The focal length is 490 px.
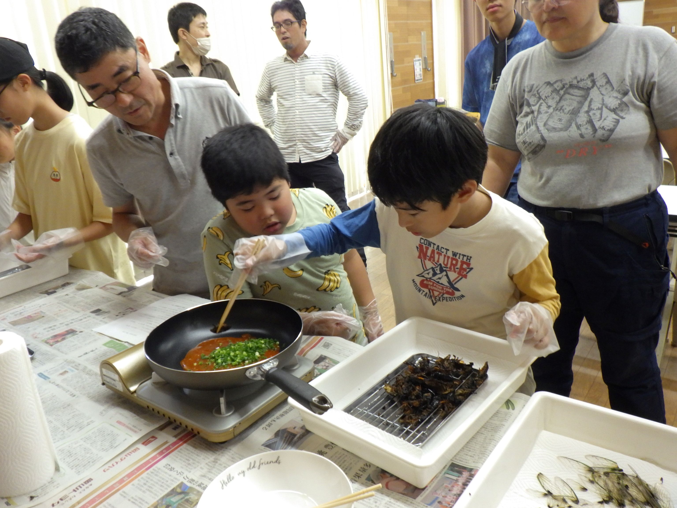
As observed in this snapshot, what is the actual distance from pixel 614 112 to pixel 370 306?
935 millimetres

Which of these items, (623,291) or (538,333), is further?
(623,291)

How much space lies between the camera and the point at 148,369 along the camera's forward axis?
1142 millimetres

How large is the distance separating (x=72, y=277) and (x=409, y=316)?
1403mm

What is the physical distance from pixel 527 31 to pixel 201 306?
1.91 meters

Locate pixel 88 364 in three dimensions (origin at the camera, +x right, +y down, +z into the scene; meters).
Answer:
(-0.68, 0.30, 1.33)

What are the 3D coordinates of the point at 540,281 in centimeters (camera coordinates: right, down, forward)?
(48, 7, 116)

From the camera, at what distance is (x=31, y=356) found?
1.38 metres

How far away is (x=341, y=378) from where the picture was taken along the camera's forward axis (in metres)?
1.07

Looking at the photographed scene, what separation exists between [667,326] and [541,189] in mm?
1252

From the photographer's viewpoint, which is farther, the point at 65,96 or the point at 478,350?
the point at 65,96

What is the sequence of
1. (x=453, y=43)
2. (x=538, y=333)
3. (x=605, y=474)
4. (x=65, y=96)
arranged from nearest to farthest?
1. (x=605, y=474)
2. (x=538, y=333)
3. (x=65, y=96)
4. (x=453, y=43)

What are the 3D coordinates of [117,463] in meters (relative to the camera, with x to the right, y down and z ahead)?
(-0.44, 0.41, 0.96)

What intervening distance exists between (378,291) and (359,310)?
1.89m

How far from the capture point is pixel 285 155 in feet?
12.5

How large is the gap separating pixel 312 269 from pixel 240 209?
31cm

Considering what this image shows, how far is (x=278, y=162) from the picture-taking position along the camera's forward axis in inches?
54.8

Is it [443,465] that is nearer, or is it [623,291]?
[443,465]

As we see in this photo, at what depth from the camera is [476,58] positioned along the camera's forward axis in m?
2.37

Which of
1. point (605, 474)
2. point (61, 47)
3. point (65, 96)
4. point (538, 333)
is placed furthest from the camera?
point (65, 96)

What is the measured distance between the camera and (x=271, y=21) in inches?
159

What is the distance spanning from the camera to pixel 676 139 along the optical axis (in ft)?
4.58

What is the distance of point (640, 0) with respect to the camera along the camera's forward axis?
19.5ft
